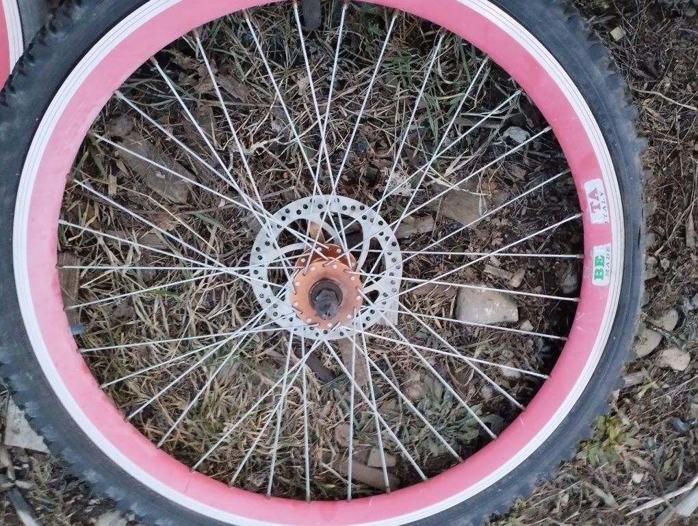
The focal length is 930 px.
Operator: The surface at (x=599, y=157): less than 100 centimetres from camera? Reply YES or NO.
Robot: YES
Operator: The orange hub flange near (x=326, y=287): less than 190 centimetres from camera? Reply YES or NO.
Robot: YES
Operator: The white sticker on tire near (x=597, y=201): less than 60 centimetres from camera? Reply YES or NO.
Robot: NO
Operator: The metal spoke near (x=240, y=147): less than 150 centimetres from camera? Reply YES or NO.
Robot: YES
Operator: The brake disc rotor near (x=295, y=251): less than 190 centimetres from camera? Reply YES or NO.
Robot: YES
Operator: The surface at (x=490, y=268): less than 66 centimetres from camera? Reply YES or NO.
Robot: NO
